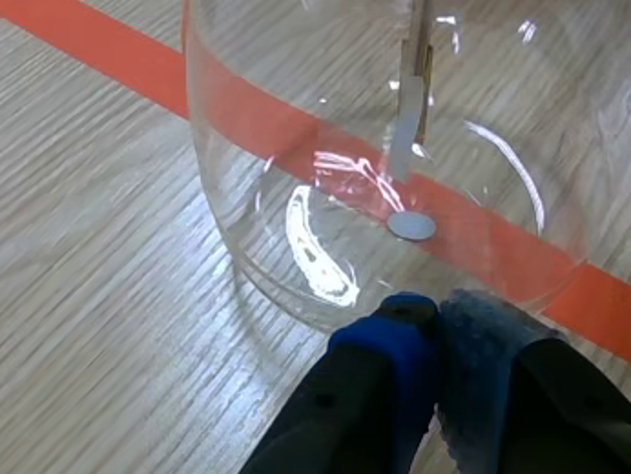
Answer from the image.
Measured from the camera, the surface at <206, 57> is 225 mm away.
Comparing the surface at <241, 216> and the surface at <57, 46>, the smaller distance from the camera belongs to the surface at <241, 216>.
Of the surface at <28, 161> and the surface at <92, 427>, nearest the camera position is the surface at <92, 427>.
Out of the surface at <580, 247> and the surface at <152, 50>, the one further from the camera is the surface at <152, 50>.
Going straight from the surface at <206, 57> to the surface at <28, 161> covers 60 mm.
